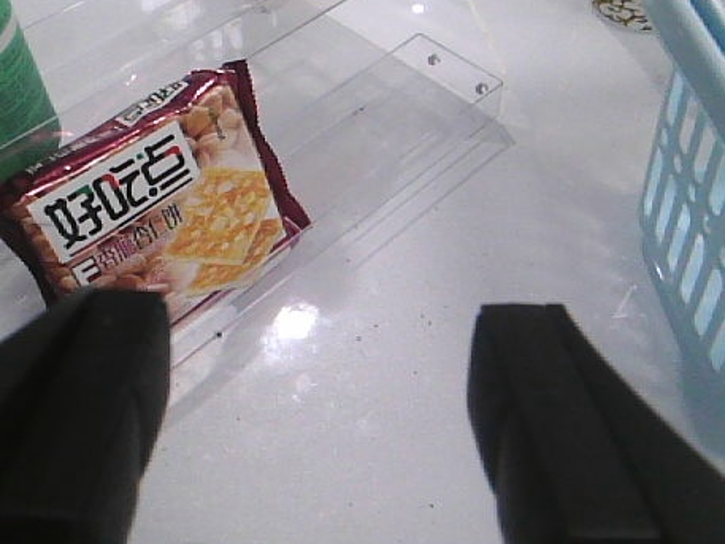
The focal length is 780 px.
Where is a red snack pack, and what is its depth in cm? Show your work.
Location: (168, 200)
Endpoints: (39, 284), (269, 147)
Size in the image = √((269 − 39)² + (284 − 147)²) = 268 px
True size ≈ 13.7 cm
Distance = focal length × true size ÷ size in the image = 780 × 13.7 ÷ 268 = 39.9 cm
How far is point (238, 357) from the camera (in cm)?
42.8
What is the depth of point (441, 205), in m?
0.493
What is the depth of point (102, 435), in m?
0.083
